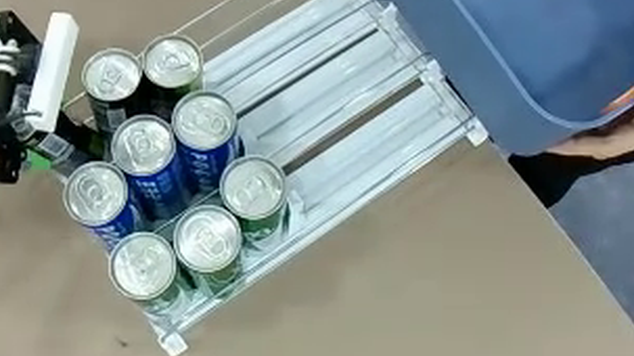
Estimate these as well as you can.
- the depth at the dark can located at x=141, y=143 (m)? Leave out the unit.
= 0.59
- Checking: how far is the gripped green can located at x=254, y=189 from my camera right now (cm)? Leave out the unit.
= 58
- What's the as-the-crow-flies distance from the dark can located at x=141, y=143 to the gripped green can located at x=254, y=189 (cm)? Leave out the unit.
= 10
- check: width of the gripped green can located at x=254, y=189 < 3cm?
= no
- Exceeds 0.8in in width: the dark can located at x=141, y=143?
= yes
